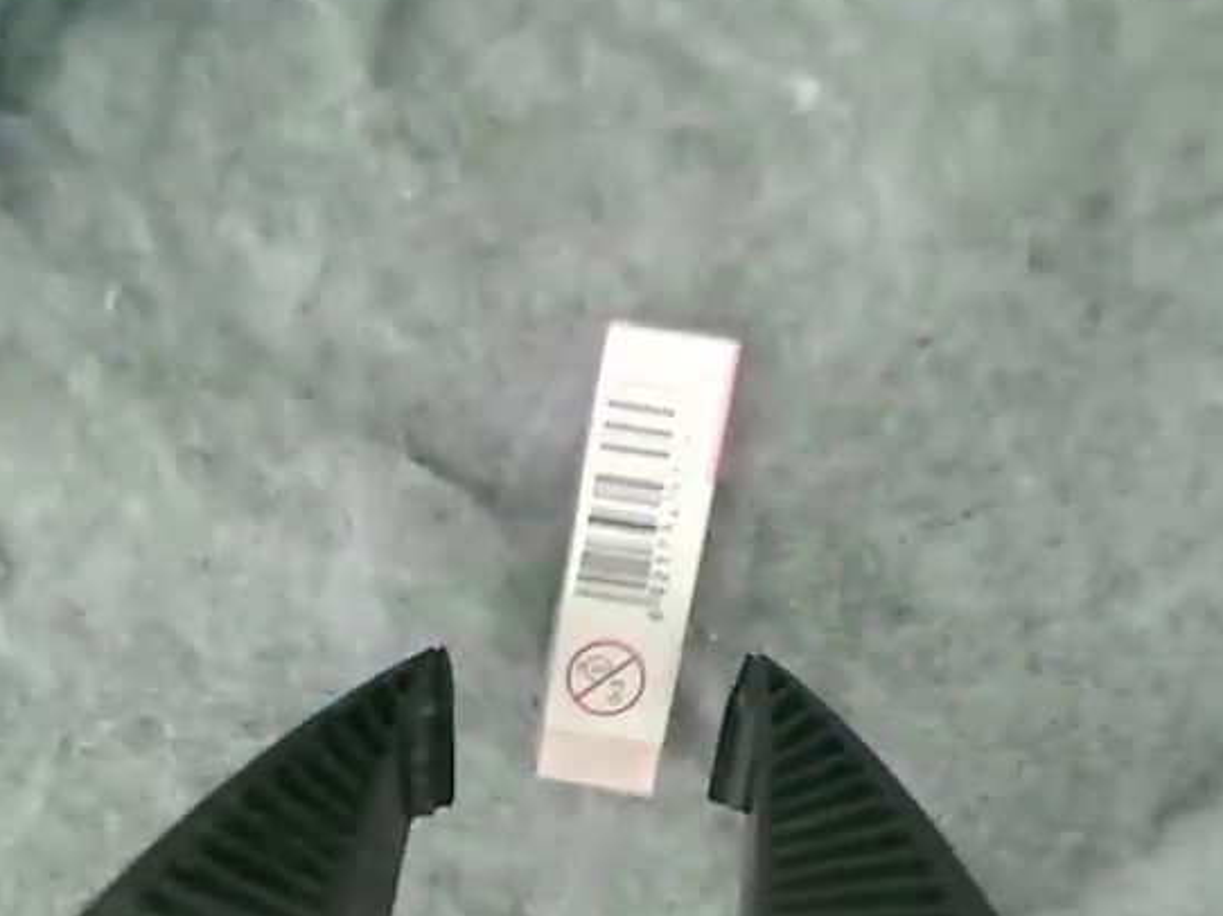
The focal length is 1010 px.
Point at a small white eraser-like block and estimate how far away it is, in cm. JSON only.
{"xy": [666, 384], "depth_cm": 12.0}
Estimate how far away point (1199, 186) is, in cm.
13.2
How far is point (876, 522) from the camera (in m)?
0.14
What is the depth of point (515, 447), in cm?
13.6
